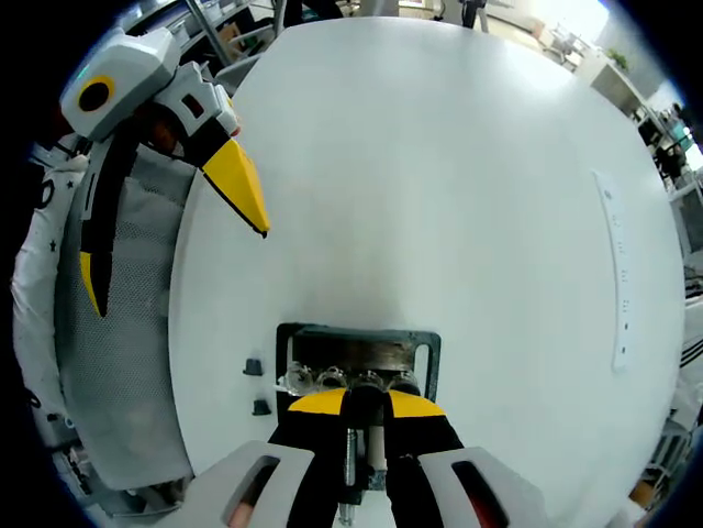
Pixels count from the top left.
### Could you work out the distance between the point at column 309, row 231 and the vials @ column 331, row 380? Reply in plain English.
Around 5.1in, point to point.

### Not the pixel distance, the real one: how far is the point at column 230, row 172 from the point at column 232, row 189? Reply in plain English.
Roughly 0.4in in a straight line.

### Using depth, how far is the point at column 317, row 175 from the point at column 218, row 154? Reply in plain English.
Around 5.3in.

